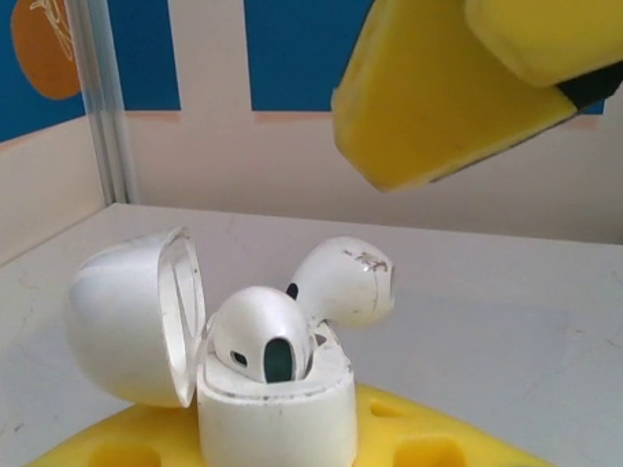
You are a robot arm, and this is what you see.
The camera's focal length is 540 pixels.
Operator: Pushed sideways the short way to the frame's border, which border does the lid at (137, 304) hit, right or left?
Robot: left
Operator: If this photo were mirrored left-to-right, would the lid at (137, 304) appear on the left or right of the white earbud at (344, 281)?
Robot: right
